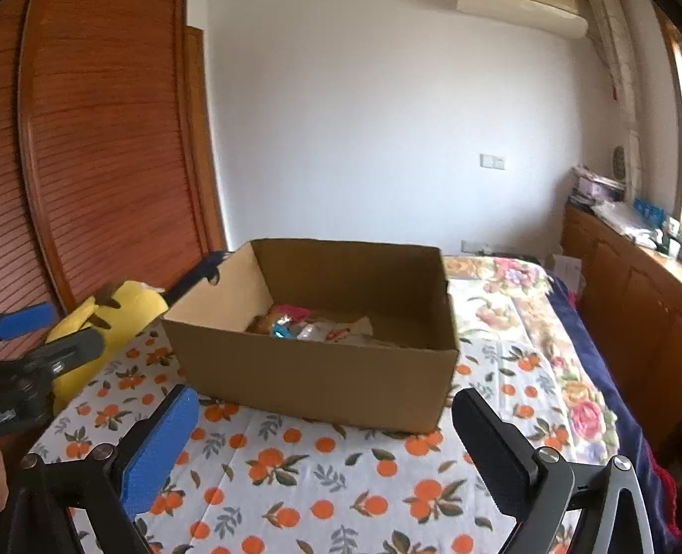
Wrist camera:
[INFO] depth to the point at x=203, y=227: 1.21 m.
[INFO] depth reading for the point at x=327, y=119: 1.81 m.
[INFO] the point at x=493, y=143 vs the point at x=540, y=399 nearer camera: The point at x=540, y=399.
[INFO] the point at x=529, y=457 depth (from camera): 0.06 m.
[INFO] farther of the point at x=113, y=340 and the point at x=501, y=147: The point at x=501, y=147.
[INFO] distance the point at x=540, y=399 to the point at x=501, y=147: 1.83 m.
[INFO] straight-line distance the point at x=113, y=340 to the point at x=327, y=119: 1.77 m.
